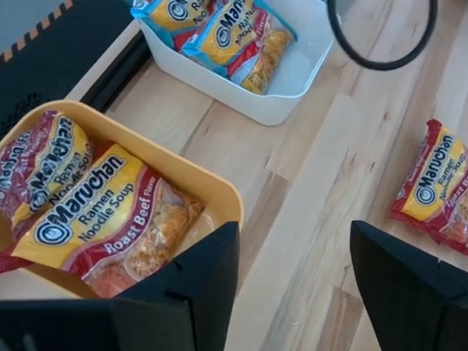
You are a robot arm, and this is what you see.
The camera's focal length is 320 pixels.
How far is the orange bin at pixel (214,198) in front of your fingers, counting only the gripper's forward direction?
193 millimeters.
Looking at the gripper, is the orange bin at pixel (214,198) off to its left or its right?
Left.
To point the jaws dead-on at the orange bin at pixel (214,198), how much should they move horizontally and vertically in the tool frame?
Left by 60 millimeters, down by 69 millimeters.
